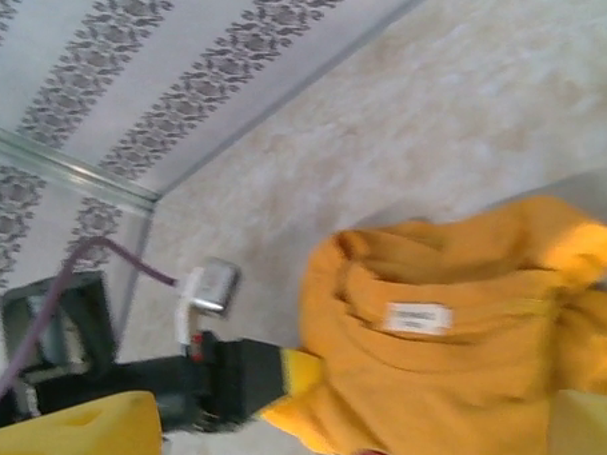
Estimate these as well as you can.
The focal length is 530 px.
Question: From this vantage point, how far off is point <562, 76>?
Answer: In this image, the depth of point <562, 76> is roughly 35.2 cm.

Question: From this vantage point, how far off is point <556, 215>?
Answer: In this image, the depth of point <556, 215> is roughly 27.7 cm.

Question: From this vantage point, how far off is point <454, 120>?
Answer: In this image, the depth of point <454, 120> is roughly 42.5 cm.

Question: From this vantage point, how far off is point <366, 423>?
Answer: In this image, the depth of point <366, 423> is roughly 34.5 cm.

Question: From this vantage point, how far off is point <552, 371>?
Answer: In this image, the depth of point <552, 371> is roughly 25.9 cm.

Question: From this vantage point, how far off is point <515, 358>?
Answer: In this image, the depth of point <515, 358> is roughly 26.0 cm.

